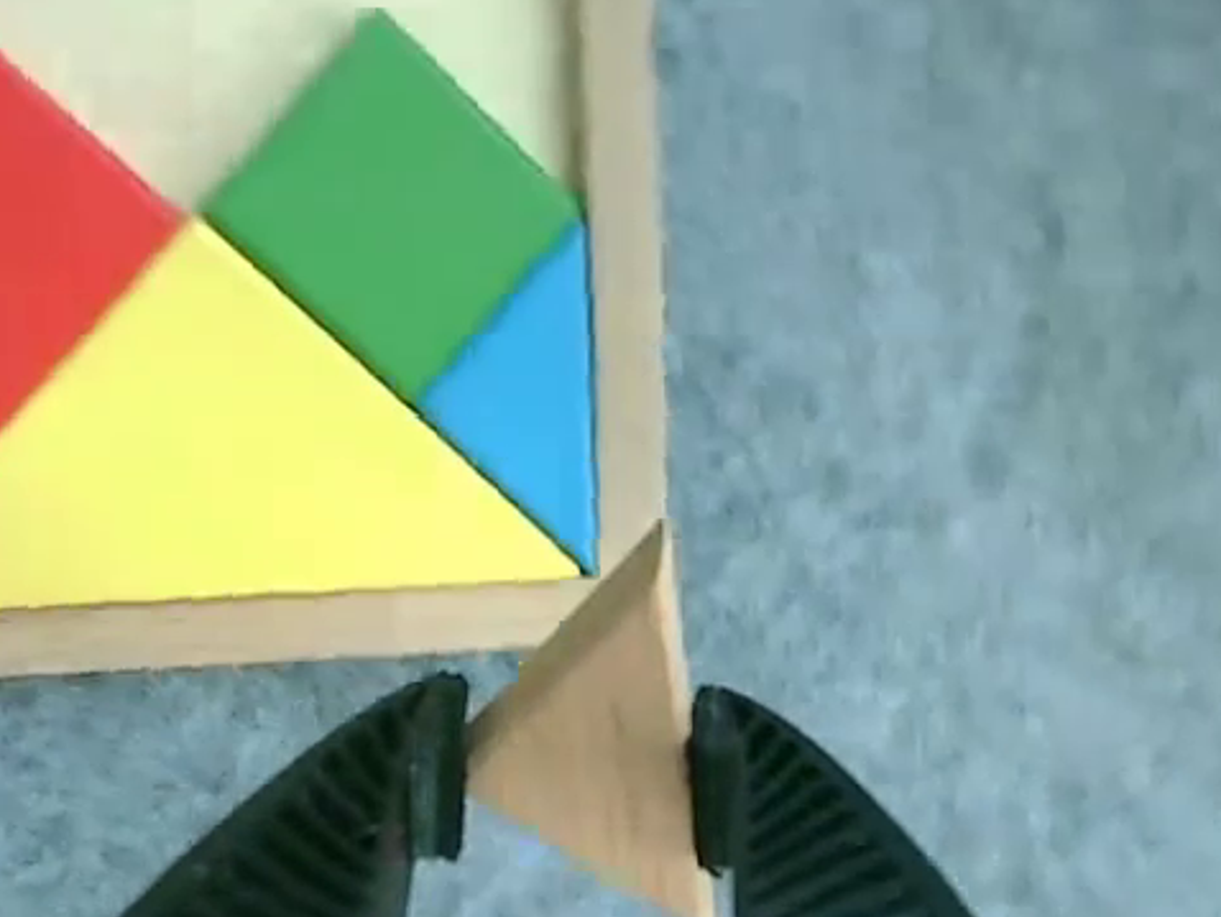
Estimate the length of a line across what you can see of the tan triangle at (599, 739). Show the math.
True size ≈ 2.3 cm
Edges: (469, 754), (687, 729)
Size in the image = √((687 - 469)² + (754 - 729)²) = 219 px
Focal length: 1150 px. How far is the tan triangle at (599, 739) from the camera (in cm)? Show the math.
Distance = focal length · true size / size in the image = 1150 · 2.3 / 219 = 12.1 cm
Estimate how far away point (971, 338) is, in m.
0.180
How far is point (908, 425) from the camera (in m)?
0.180
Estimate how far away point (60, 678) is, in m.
0.162
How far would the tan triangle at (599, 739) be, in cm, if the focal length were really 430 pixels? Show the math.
Distance = focal length · true size / size in the image = 430 · 2.3 / 219 = 4.5 cm
